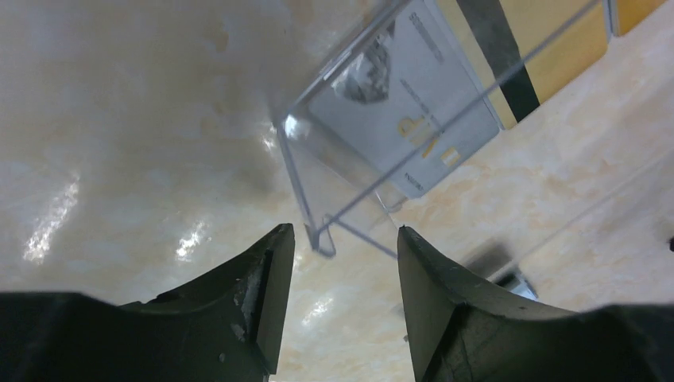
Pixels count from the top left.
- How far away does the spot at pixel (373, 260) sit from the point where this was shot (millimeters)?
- The depth is 224 millimeters.
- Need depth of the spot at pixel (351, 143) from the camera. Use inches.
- Approximately 6.1 inches.
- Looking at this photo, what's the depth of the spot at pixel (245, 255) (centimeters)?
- It's roughly 10.5 centimeters from the lens.
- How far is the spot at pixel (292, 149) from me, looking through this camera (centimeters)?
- That's 14.7 centimeters.
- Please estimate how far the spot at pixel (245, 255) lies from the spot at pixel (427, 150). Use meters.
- Best guess: 0.108 meters.
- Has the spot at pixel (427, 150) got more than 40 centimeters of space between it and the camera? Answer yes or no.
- no
